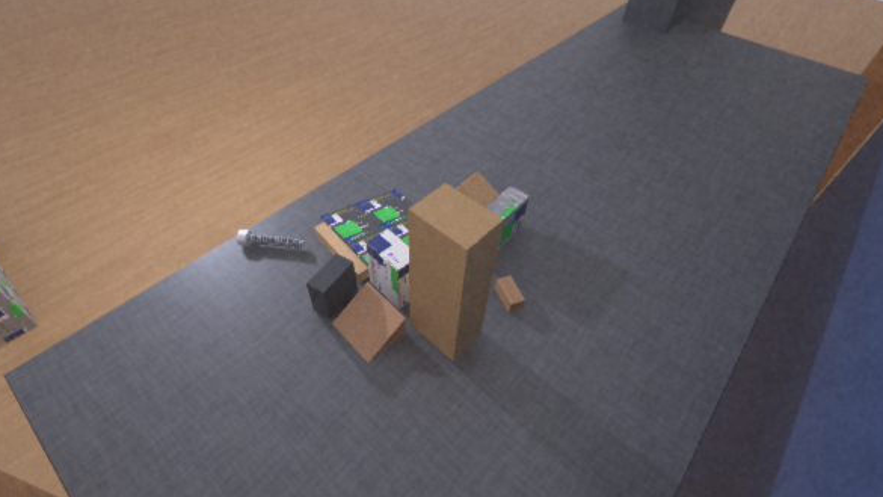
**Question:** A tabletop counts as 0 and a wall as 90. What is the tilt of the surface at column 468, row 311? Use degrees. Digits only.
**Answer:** 90

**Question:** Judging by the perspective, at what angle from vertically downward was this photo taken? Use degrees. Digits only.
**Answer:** 41

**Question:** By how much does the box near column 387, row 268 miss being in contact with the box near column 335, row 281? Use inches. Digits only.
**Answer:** 0.8

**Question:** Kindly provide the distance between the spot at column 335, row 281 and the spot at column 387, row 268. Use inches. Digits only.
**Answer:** 2.7

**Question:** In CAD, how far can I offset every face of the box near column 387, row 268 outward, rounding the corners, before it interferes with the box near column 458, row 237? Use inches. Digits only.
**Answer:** 1.0

